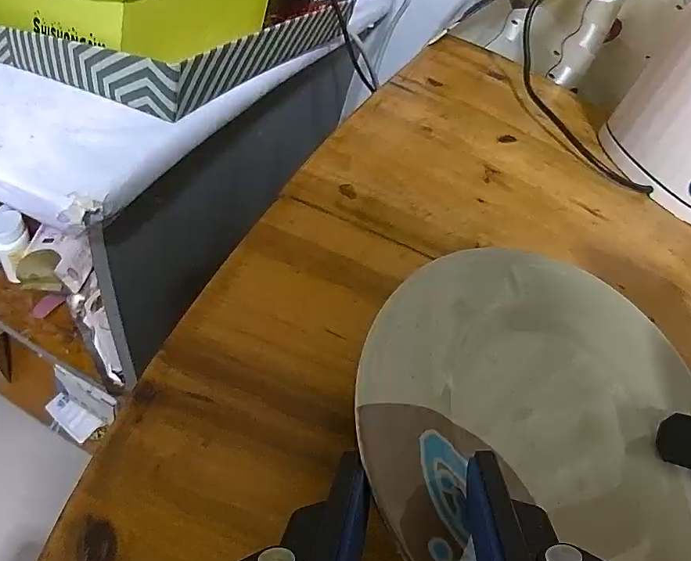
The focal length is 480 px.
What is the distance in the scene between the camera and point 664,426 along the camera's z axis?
0.141 m

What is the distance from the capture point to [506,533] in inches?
3.05

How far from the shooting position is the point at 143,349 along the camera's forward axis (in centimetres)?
35.4

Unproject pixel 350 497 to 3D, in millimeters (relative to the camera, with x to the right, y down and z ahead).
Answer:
(0, 46, 96)

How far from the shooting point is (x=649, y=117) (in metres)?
0.333

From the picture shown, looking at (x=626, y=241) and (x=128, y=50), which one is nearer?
(x=128, y=50)

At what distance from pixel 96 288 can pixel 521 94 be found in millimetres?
462

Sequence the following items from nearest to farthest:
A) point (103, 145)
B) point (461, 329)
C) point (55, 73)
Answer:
point (461, 329)
point (103, 145)
point (55, 73)

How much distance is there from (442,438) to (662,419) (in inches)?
3.82

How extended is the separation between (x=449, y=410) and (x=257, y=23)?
327 mm

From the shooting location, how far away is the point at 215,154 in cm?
32.9

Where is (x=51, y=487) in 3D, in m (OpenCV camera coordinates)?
(-0.496, 0.311, 0.626)

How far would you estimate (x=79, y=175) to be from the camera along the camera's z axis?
0.212 metres

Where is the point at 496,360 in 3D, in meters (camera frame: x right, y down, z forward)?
(0.050, 0.026, 0.152)

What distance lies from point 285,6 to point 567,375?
1.152 ft

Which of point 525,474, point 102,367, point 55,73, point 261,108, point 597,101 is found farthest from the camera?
point 597,101

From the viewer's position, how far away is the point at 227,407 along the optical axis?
15.3cm

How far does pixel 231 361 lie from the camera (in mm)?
165

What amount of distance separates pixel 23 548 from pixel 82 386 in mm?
291

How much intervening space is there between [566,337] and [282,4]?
1.111 ft

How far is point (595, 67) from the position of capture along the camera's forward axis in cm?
46.0

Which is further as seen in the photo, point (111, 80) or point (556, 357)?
point (111, 80)
